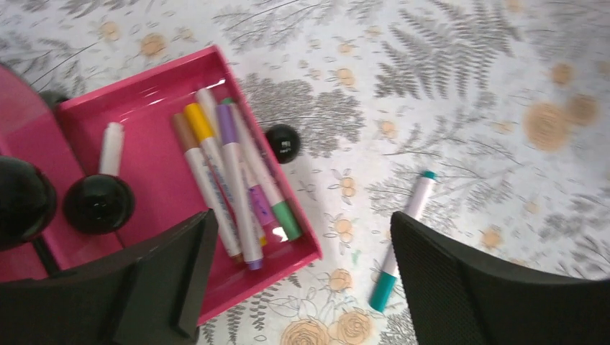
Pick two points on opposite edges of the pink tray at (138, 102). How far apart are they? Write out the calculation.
Real size ≈ 17.2 cm
Opposite edges: (131, 77), (248, 296)
Size in pixels = √((248 − 131)² + (296 − 77)²) = 248 px
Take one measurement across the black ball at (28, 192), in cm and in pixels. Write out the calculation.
Real size ≈ 2.6 cm
Opposite edges: (28, 163), (28, 241)
Size in pixels = 241 − 163 = 78 px
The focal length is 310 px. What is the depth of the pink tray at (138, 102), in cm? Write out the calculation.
Distance from the camera = focal length × real size ÷ size in pixels = 310 × 17.2 ÷ 248 = 21.5 cm
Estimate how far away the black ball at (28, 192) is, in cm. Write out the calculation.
Distance from the camera = focal length × real size ÷ size in pixels = 310 × 2.6 ÷ 78 = 10.3 cm
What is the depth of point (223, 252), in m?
0.236
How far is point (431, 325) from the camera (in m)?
0.099
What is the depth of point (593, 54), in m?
0.298
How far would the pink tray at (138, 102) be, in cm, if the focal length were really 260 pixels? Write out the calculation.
Distance from the camera = focal length × real size ÷ size in pixels = 260 × 17.2 ÷ 248 = 18.0 cm
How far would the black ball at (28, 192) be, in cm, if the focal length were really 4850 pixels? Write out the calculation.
Distance from the camera = focal length × real size ÷ size in pixels = 4850 × 2.6 ÷ 78 = 161.7 cm
